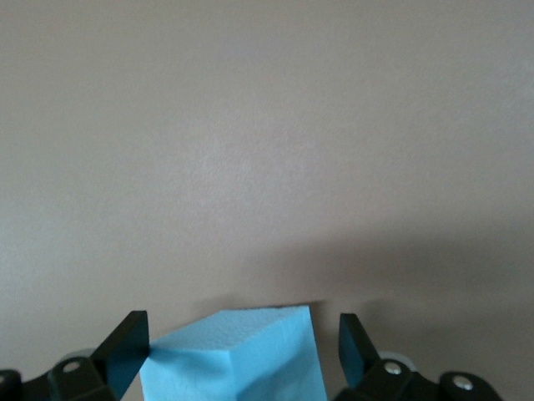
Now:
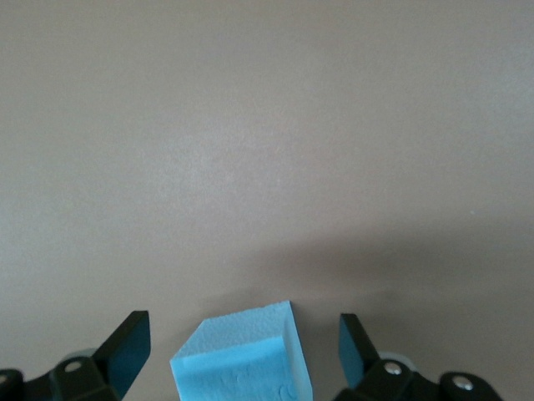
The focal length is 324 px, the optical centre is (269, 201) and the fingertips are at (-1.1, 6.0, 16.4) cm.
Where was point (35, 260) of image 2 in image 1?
[39, 262]
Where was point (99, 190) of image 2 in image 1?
[104, 184]
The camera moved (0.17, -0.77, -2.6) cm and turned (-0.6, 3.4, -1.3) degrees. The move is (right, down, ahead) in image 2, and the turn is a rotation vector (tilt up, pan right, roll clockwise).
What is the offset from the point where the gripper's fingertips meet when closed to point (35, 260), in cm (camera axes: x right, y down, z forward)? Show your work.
In image 1: (39, 262)
Lens distortion: small
Without the rotation = (39, 262) rotated by (0.6, -3.4, 1.3) degrees = (8, 256)
Parallax in x = 8 - 35 = -27 px
Pixels from centre = 8 - 269 = -261 px
Depth = (focal length * move right - pixels from centre * move ahead) / parallax = (324 * 0.17 - (-261) * (-2.6)) / (-27) = (55.08 - 678.6) / (-27) = -623.52 / (-27) = 23.1 cm
Right of the camera ≈ -16.9 cm
Down from the camera ≈ 4.2 cm
From the fingertips = (right, down, depth) - fingertips = (-16.9, 4.2, 23.1) - (-1.1, 6.0, 16.4) = (-15.8, -1.8, 6.7) cm
Between the fingers? no
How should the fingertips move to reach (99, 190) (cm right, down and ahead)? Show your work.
In image 1: (104, 184)
Lens distortion: small
Without the rotation = (104, 184) rotated by (0.6, -3.4, 1.3) degrees = (79, 176)
Parallax in x = 79 - 99 = -20 px
Pixels from centre = 79 - 269 = -190 px
Depth = (focal length * move right - pixels from centre * move ahead) / parallax = (324 * 0.17 - (-190) * (-2.6)) / (-20) = (55.08 - 494) / (-20) = -438.92 / (-20) = 21.9 cm
Right of the camera = (x - centre x) * depth / focal length = (99 - 269) * 21.9 / 324 = -11.5 cm
Down from the camera = (y - centre y) * depth / focal length = (190 - 201) * 21.9 / 324 = -0.7 cm
From the fingertips = (right, down, depth) - fingertips = (-11.5, -0.7, 21.9) - (-1.1, 6.0, 16.4) = (-10.4, -6.7, 5.5) cm
Between the fingers? no
